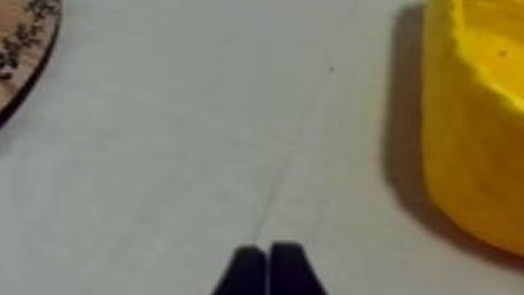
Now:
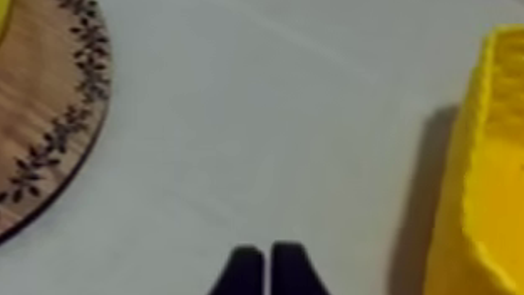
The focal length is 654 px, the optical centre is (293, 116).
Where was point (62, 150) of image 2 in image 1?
[14, 64]
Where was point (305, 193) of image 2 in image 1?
[279, 89]
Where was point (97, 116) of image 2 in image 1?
[49, 31]
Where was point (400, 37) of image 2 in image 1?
out of view
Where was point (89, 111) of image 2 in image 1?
[40, 27]
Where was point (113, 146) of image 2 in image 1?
[68, 61]
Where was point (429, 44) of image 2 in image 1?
out of view
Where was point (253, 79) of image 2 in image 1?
out of view
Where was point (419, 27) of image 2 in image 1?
out of view
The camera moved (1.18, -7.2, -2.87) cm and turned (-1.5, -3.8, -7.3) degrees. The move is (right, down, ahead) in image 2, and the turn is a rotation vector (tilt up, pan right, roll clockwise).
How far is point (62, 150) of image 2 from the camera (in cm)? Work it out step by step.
In image 1: (14, 64)
Lens distortion: too large to triangulate
Depth ≈ 35.8 cm
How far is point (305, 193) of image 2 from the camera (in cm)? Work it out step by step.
In image 1: (279, 89)
Lens distortion: small
Without the rotation = (279, 89) rotated by (1.5, 3.8, 7.3) degrees = (327, 73)
Parallax in y = 73 - 193 = -120 px
Pixels from centre = 73 - 116 = -43 px
Depth = (focal length * move down - pixels from centre * move ahead) / parallax = (654 * (-7.2) - (-43) * (-2.87)) / (-120) = (-4708.8 - 123.41) / (-120) = -4832.21 / (-120) = 40.3 cm
